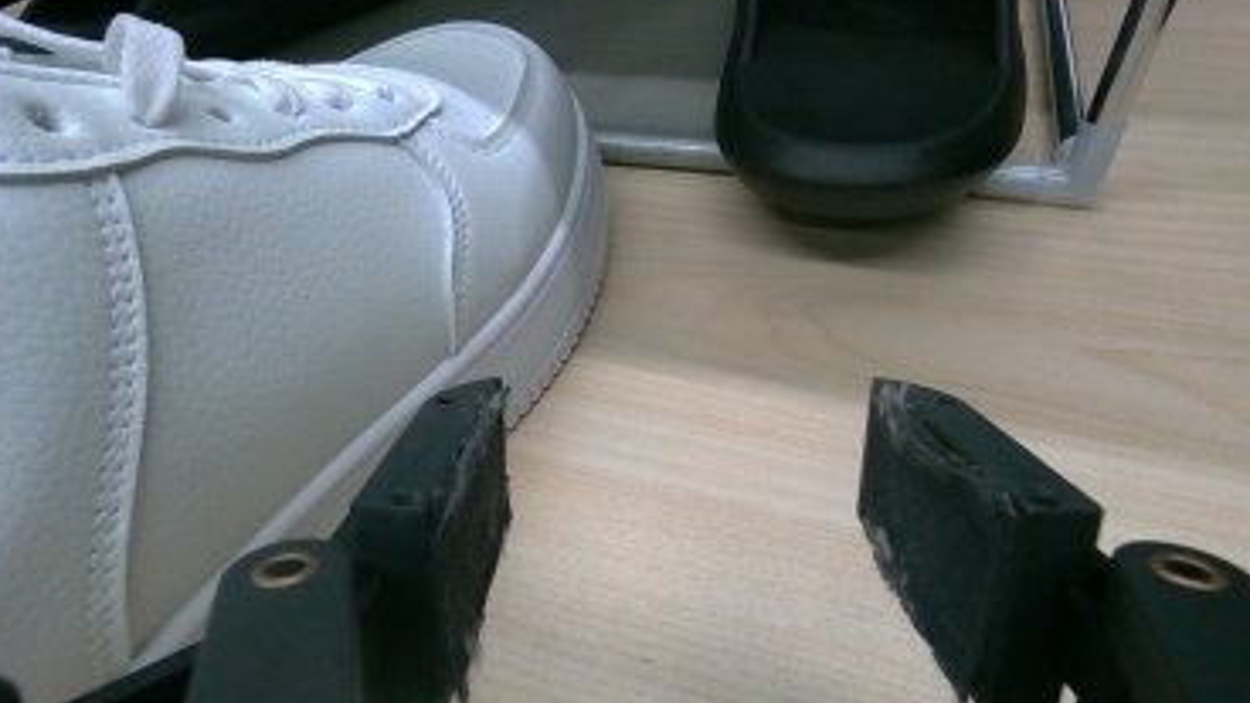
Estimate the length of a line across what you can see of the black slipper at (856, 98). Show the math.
Real span ≈ 8.9 cm
Endpoints: (718, 98), (1024, 98)
Apparent span = 1024 − 718 = 306 px
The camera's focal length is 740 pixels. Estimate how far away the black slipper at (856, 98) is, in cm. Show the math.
Distance from the camera = focal length × real span ÷ apparent span = 740 × 8.9 ÷ 306 = 21.5 cm
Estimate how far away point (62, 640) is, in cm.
9.7
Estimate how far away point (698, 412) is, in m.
0.186
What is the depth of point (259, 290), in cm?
12.0
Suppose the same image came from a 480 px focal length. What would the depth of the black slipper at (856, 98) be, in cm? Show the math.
Distance from the camera = focal length × real span ÷ apparent span = 480 × 8.9 ÷ 306 = 14.0 cm
